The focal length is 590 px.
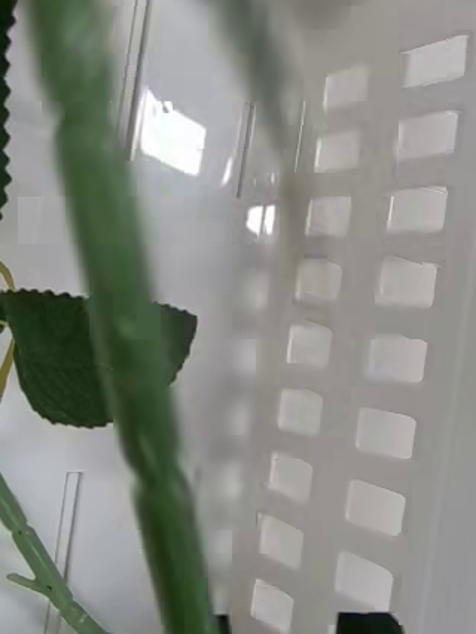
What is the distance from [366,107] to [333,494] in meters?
0.14

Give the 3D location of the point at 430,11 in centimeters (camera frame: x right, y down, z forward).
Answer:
(6.6, -10.5, 20.0)

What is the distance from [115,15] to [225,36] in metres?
0.04

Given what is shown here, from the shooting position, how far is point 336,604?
19.8cm

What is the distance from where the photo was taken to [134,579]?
0.692 ft

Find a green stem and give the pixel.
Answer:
[146, 488]

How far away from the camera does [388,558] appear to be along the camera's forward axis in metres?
0.18

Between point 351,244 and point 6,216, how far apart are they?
11.6 centimetres

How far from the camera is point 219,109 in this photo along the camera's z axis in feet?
0.74

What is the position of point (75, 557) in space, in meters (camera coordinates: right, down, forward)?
(-0.055, 0.082, 0.198)

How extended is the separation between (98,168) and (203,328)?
0.224ft

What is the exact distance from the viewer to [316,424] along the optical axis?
0.21 meters

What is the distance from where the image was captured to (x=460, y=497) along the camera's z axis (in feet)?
0.56

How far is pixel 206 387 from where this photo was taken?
22.4 cm

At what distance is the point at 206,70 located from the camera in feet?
0.72
